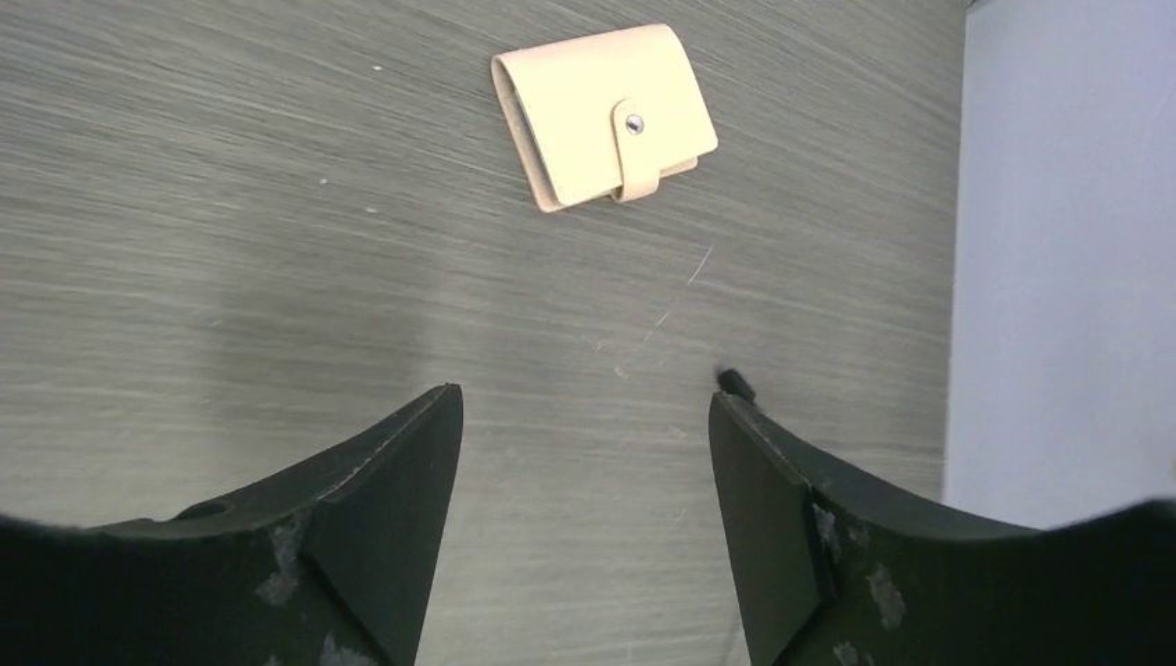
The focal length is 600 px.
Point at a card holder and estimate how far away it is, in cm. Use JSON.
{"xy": [606, 114], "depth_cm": 30.0}
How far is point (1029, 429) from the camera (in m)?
0.42
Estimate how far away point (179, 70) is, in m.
0.23
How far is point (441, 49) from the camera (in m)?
0.28
